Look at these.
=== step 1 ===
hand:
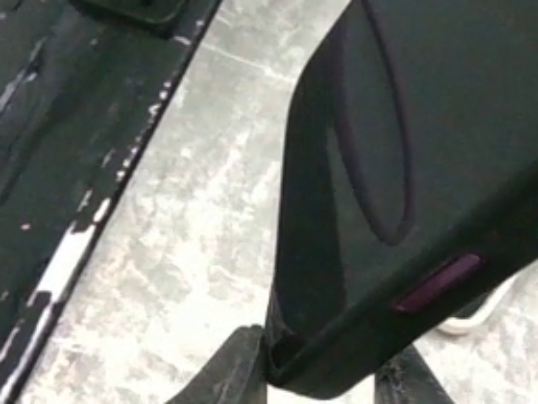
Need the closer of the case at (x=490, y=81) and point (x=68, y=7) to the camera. The case at (x=490, y=81).
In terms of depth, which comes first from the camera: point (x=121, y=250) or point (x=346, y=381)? Point (x=346, y=381) sits closer.
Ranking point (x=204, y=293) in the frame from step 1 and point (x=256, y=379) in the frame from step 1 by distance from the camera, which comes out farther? Point (x=204, y=293) in the frame from step 1, I'd say.
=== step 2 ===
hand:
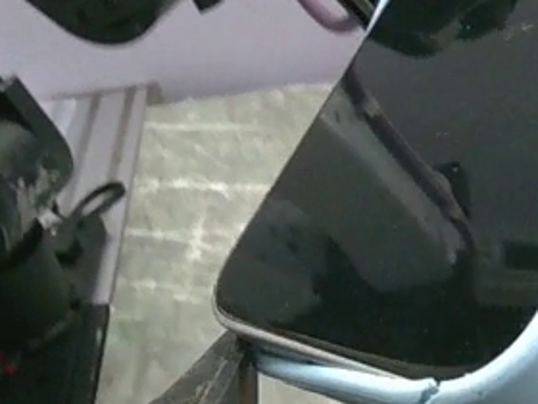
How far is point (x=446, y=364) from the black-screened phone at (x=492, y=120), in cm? Looks like 3.5 centimetres.
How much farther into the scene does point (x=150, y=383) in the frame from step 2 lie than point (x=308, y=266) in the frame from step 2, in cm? 34.8 centimetres.
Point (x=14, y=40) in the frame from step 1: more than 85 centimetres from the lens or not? No.
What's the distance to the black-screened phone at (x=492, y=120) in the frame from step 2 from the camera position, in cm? It's 10.6 centimetres away.
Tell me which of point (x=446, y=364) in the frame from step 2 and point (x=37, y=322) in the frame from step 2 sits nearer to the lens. The nearer one is point (x=446, y=364) in the frame from step 2.
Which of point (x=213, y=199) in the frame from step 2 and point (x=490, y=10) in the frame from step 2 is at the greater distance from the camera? The more distant is point (x=213, y=199) in the frame from step 2.
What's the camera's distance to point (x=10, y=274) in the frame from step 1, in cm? Around 34.6 centimetres.
